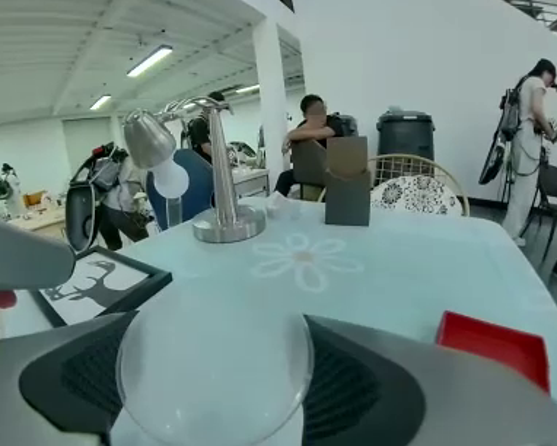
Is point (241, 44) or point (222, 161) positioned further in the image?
point (241, 44)

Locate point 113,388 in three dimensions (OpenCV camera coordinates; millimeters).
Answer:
(-58, 66, 58)

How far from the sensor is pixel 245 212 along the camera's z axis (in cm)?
44.5

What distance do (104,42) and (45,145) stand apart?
3.215 m

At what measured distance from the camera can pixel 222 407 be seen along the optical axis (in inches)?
4.96

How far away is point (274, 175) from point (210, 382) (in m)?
2.497

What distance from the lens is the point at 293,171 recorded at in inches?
78.79

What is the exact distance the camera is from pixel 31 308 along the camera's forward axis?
16.8cm

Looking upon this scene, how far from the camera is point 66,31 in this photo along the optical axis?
1239 millimetres

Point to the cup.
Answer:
(215, 419)

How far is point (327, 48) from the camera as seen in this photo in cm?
250.8

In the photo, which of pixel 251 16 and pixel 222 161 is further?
pixel 251 16

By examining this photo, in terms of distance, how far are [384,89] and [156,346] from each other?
312.0 cm

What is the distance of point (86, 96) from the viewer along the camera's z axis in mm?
3125

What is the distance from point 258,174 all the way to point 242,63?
9.604ft

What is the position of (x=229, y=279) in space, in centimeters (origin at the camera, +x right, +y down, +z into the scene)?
(-6.1, 7.3, 27.5)

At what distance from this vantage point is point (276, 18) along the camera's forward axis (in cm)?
215.5

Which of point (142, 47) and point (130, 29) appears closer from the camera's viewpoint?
point (130, 29)
